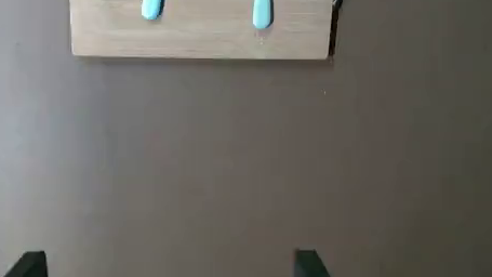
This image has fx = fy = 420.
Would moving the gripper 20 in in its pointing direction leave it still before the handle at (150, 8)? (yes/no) no
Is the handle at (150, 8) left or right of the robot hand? left
